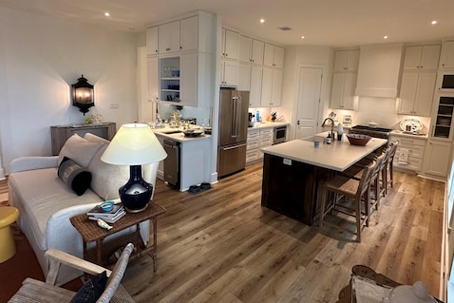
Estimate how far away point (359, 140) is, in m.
3.750
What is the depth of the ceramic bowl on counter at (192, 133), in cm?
419.9
